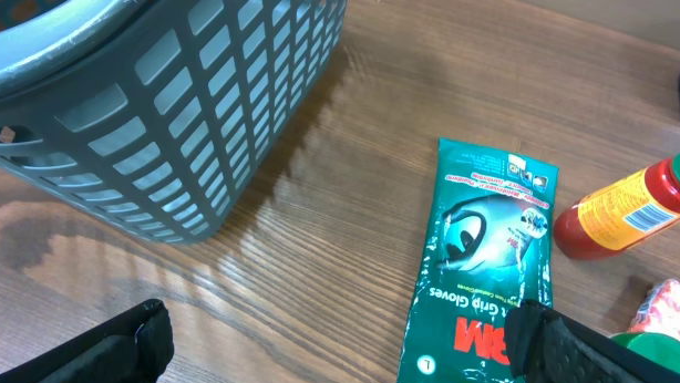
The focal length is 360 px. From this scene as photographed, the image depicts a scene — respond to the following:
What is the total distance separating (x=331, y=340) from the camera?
33.3 cm

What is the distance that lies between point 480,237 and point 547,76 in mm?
291

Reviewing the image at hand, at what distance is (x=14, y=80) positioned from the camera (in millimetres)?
99

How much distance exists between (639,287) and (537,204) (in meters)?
0.13

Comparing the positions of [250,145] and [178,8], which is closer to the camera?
[178,8]

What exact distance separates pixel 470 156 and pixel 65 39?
379 millimetres

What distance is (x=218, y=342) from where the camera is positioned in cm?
32.8

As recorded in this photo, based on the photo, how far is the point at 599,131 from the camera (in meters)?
0.46

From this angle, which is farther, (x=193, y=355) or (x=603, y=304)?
(x=603, y=304)

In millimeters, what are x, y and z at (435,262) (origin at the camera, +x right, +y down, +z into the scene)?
(95, 71, 356)

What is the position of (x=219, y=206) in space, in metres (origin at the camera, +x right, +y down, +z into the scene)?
(-0.107, 0.013, 0.321)

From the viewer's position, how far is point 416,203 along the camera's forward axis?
40.0cm

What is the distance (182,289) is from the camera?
0.35 metres

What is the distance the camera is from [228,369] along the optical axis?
319mm

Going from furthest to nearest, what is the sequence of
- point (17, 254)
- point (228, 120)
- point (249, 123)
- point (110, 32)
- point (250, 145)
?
point (17, 254) > point (250, 145) > point (249, 123) > point (228, 120) > point (110, 32)

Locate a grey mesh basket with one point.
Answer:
(178, 114)

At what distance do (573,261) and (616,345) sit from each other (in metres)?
0.37

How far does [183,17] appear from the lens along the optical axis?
163 mm
